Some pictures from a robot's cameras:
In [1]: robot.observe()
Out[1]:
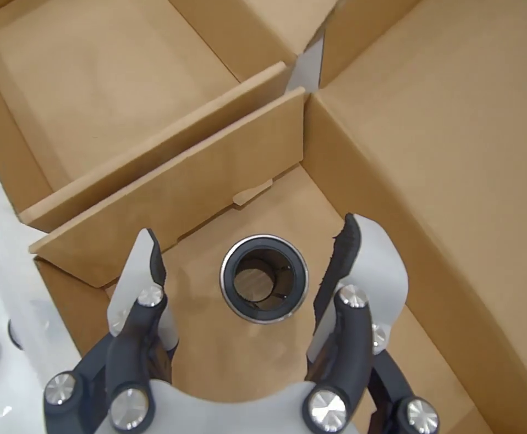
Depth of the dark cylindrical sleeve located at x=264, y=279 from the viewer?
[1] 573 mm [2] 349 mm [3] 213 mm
3
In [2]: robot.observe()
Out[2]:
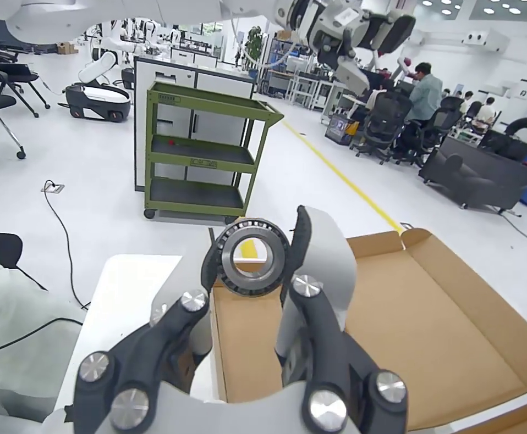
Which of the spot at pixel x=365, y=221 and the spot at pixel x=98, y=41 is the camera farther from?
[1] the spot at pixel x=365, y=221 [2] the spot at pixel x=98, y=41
2
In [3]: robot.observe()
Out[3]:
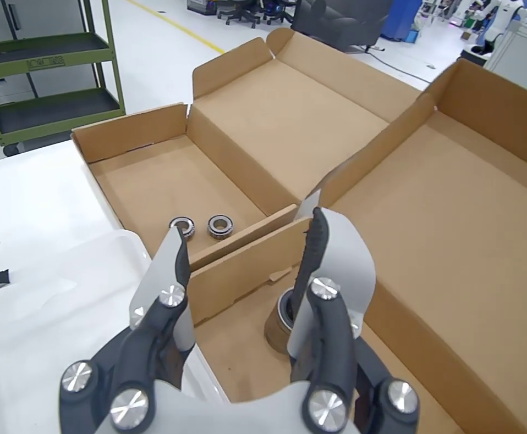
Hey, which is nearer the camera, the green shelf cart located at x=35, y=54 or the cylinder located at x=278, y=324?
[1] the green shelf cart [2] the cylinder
2
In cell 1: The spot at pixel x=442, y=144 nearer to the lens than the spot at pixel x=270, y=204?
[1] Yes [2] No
1
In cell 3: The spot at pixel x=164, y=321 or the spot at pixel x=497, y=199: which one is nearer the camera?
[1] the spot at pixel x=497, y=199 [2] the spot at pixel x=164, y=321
2
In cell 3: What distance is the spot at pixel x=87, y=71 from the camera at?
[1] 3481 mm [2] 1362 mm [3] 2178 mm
2
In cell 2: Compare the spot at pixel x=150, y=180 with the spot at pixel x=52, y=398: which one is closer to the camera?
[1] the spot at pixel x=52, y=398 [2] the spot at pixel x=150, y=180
1
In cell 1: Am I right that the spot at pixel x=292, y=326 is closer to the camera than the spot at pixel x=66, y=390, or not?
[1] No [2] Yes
1
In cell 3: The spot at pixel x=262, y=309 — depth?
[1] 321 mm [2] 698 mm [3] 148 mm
1
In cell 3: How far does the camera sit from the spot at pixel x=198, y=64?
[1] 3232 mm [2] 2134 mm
2
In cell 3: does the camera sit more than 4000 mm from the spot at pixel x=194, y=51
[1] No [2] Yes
1
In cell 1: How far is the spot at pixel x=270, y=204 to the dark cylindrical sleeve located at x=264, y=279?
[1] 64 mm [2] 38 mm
1
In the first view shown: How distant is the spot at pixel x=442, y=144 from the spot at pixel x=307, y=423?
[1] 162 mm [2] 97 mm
1
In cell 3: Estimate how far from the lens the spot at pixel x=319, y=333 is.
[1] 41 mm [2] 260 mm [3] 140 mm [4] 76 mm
4
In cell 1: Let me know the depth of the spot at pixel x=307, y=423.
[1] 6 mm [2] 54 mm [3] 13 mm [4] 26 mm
2
